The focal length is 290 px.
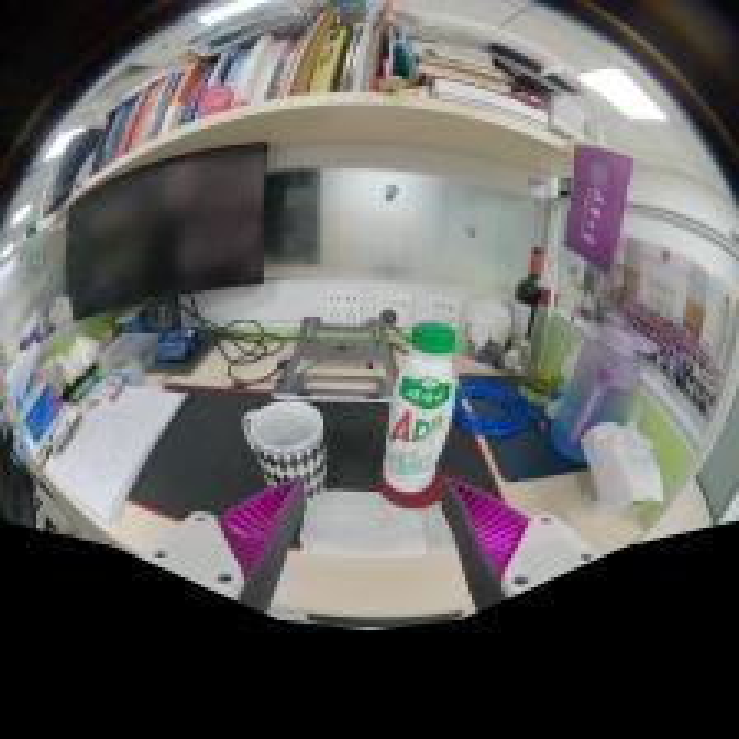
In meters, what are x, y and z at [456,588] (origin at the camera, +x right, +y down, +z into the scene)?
(0.087, 0.225, 0.217)

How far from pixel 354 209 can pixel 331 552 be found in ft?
2.081

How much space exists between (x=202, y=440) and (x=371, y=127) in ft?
1.940

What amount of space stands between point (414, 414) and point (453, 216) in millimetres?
527

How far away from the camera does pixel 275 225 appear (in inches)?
22.98

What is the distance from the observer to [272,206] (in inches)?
21.98

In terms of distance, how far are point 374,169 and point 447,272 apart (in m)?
0.297

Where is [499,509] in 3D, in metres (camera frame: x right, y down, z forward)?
(0.054, 0.060, 0.102)

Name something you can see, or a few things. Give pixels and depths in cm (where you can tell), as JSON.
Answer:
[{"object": "purple sign", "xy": [598, 199]}, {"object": "black desk mat", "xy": [206, 456], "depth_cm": 35.0}, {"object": "blue cable", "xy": [499, 414]}, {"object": "cup", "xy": [288, 440]}, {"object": "pale sheet", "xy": [361, 526], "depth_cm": 28.5}, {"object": "clear container", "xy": [598, 377]}]

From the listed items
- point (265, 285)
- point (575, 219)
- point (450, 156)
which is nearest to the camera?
point (575, 219)

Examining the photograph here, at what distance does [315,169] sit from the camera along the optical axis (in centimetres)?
52.0

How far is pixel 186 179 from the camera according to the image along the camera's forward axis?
0.408 metres

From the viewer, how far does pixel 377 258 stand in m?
0.634

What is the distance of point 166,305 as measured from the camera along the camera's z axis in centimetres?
57.1

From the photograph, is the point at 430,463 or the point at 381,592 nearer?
the point at 381,592

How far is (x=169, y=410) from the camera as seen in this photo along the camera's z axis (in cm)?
40.5

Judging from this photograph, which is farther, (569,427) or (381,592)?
(569,427)

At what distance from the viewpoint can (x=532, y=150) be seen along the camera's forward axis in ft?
1.077
